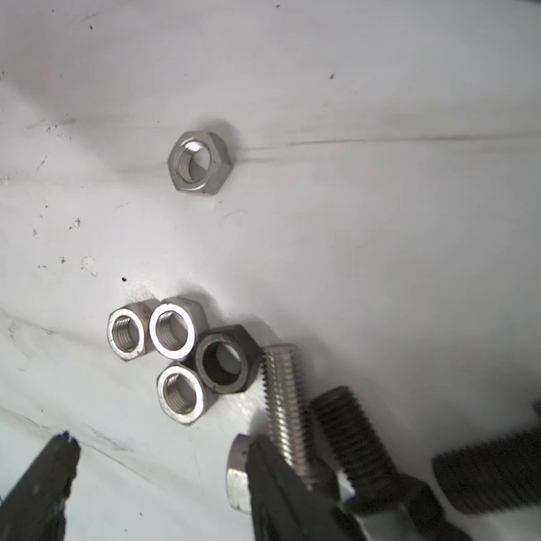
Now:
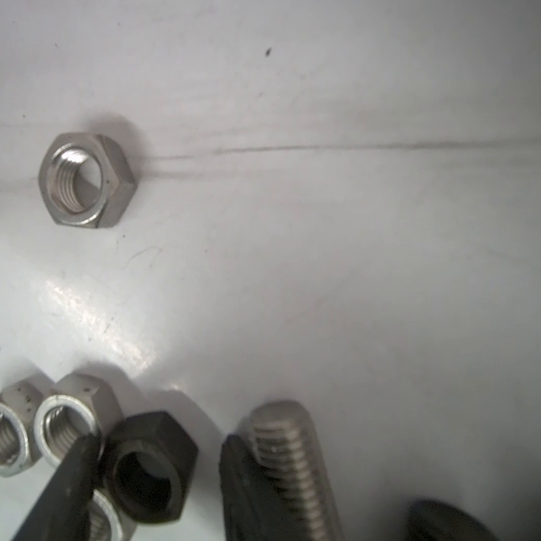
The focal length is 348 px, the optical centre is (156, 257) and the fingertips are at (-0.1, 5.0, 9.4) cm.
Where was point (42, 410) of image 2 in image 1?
[156, 314]
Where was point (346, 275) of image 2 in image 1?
[378, 229]
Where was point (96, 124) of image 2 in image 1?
[208, 126]
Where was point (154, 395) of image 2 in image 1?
[232, 314]
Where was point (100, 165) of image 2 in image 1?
[210, 152]
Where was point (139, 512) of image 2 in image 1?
[216, 386]
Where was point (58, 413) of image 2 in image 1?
[167, 316]
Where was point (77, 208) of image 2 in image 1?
[191, 180]
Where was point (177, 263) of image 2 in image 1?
[256, 221]
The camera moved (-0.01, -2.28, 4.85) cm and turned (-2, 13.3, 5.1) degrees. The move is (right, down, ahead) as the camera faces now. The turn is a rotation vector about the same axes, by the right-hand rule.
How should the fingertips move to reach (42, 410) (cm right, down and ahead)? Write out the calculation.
Match in image 1: (156, 314)
Lens distortion: small
Corrected for the turn = (156, 314) rotated by (2, -13.3, -5.1) degrees = (79, 306)
Disparity in y = 306 - 410 = -104 px
Pixels from centre = 306 - 257 = 49 px
Depth = (focal length * move down - pixels from centre * move ahead) / disparity = (348 * (-2.28) - 49 * 4.85) / (-104) = (-793.44 - 237.65) / (-104) = -1031.09 / (-104) = 9.9 cm
Right of the camera: about -3.3 cm
Down from the camera: about 4.1 cm
From the fingertips = (right, down, depth) - fingertips = (-3.3, 4.1, 9.9) - (-0.1, 5.0, 9.4) = (-3.2, -0.9, 0.5) cm
Between the fingers? maybe
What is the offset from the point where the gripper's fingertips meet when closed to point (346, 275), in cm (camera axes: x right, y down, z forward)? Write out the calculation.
Match in image 1: (378, 229)
Lens distortion: small
Corrected for the turn = (378, 229) rotated by (2, -13.3, -5.1) degrees = (275, 206)
Disparity in x = 275 - 346 = -71 px
Pixels from centre = 275 - 156 = 119 px
Depth = (focal length * move right - pixels from centre * move ahead) / disparity = (348 * (-0.01) - 119 * 4.85) / (-71) = (-3.48 - 577.15) / (-71) = -580.63 / (-71) = 8.2 cm
Right of the camera = (x - centre x) * depth / focal length = (346 - 156) * 8.2 / 348 = 4.5 cm
Down from the camera = (y - centre y) * depth / focal length = (275 - 257) * 8.2 / 348 = 0.4 cm
From the fingertips = (right, down, depth) - fingertips = (4.5, 0.4, 8.2) - (-0.1, 5.0, 9.4) = (4.6, -4.6, -1.2) cm
Between the fingers? no
